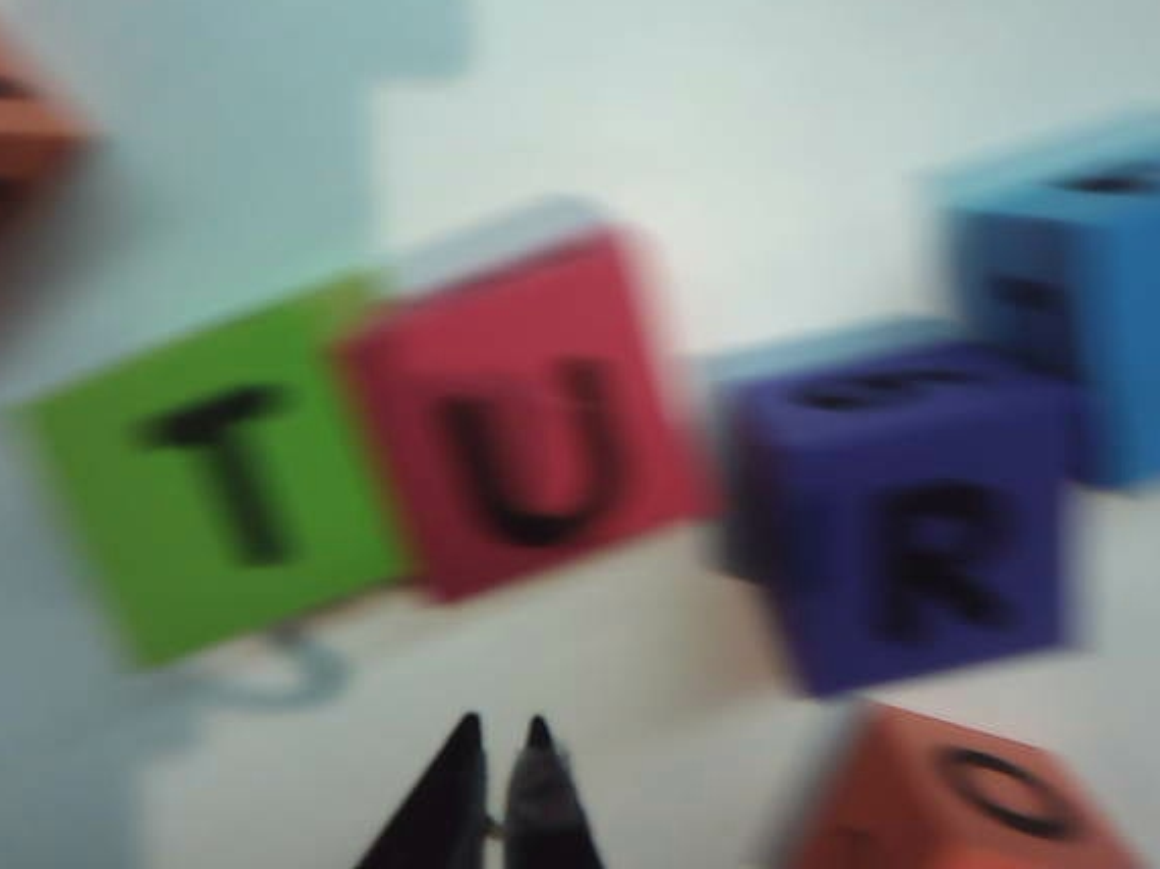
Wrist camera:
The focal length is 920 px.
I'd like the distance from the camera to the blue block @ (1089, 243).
5.8 inches
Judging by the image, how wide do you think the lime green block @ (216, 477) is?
1.9 inches
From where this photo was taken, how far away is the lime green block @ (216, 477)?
5.9 inches
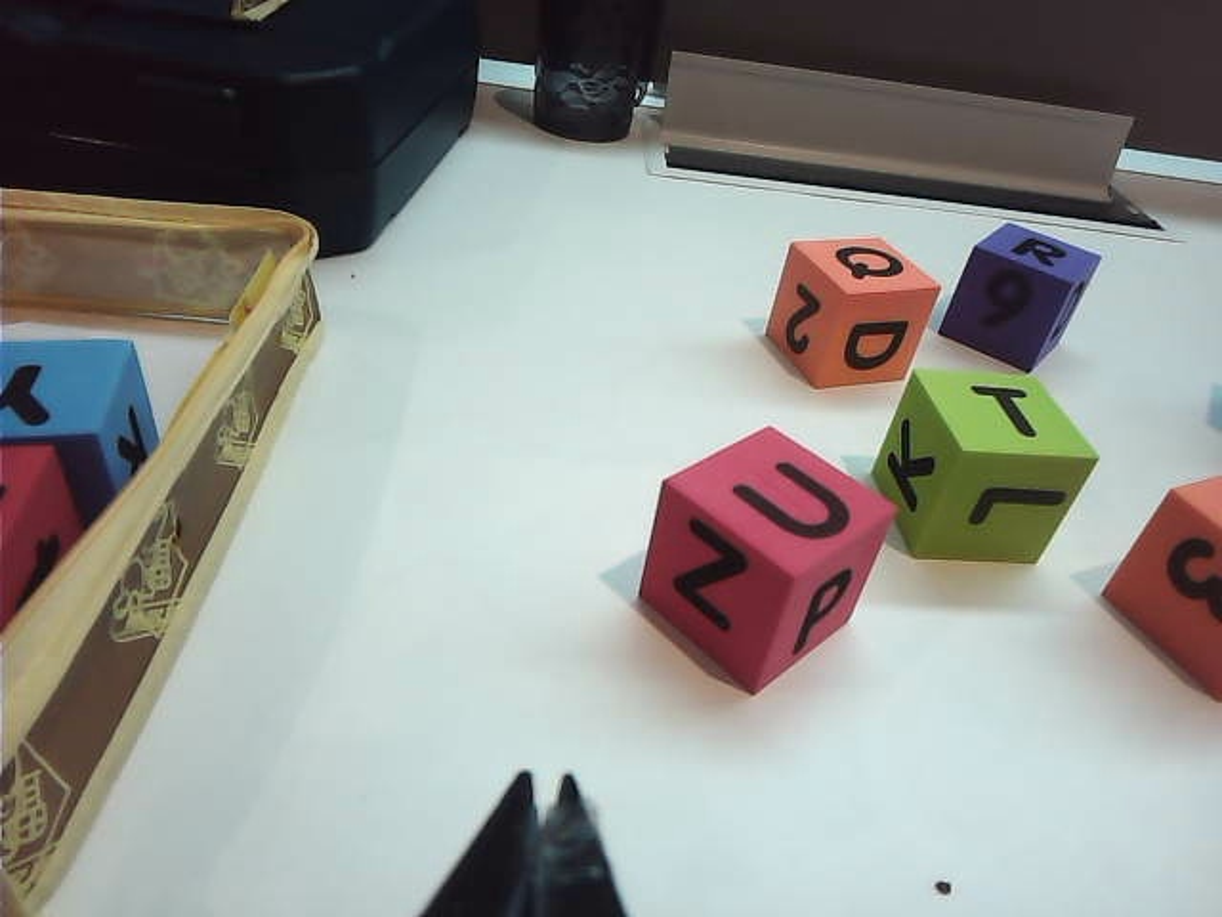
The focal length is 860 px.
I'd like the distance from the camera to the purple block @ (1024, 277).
16.6 inches
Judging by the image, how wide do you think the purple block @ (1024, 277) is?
2.2 inches
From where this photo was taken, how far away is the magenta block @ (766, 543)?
9.3 inches
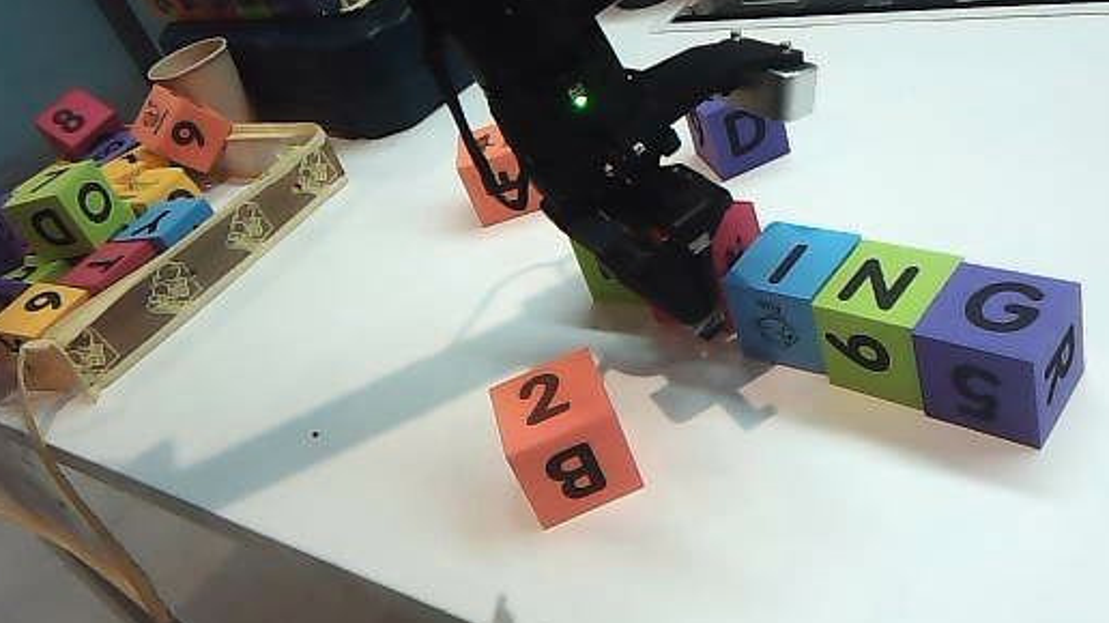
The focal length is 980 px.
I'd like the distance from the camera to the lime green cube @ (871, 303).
16.7 inches
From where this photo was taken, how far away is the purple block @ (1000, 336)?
15.2 inches
